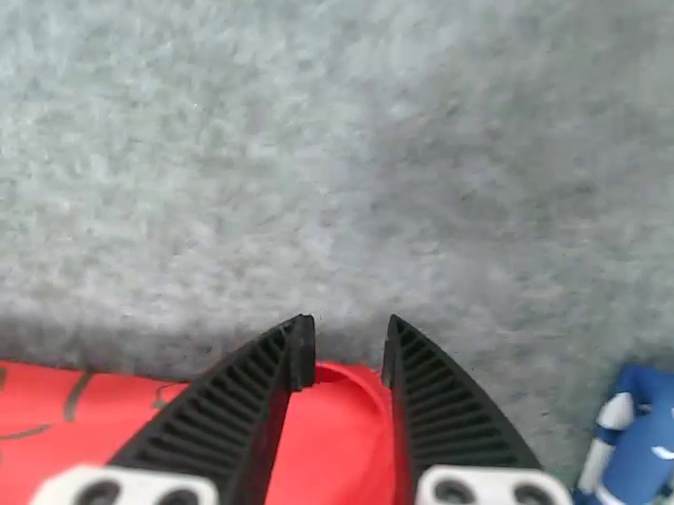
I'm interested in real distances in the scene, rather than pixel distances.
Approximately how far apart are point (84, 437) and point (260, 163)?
108mm

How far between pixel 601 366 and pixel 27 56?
0.218 m

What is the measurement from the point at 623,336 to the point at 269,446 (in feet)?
0.441

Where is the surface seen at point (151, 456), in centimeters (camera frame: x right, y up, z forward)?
(-3.3, -3.4, 7.9)

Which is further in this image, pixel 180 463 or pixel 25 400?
pixel 25 400

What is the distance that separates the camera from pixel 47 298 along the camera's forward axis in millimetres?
164

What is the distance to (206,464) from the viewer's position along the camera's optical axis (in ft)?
0.261

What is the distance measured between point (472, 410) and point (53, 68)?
0.155 metres

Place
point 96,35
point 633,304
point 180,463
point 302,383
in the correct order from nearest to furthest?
point 180,463 → point 302,383 → point 96,35 → point 633,304

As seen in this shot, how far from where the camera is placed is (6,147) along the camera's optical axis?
0.499ft

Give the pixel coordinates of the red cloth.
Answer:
[337,422]

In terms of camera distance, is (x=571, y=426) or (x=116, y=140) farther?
(x=571, y=426)

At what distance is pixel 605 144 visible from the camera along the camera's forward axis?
15.4cm

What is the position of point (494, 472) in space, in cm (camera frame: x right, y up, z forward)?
(2.3, -3.5, 7.5)

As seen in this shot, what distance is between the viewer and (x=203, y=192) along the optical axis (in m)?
0.156

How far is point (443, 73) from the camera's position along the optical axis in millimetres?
149

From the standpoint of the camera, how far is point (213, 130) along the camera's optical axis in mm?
152

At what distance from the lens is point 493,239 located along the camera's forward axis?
0.161 m
